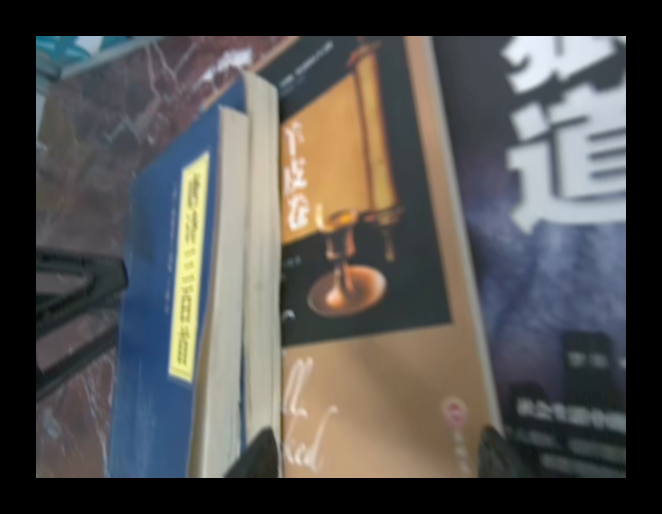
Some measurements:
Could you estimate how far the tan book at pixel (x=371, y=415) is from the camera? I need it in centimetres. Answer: The tan book at pixel (x=371, y=415) sits about 11.7 cm away.
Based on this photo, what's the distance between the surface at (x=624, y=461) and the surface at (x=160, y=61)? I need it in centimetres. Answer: Roughly 35.1 cm in a straight line.
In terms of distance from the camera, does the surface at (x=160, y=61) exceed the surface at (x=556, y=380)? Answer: yep
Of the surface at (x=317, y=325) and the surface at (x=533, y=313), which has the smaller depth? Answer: That's the surface at (x=533, y=313).
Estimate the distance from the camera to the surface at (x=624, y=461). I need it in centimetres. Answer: 8.3 cm or so.
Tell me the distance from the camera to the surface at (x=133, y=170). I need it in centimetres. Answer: 28.3 cm, roughly.
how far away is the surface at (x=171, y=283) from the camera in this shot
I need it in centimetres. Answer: Depth: 18.0 cm.
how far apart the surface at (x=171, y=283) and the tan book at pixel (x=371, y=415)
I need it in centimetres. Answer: 11.8 cm
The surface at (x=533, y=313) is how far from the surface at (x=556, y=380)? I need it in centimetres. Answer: I get 2.0 cm.
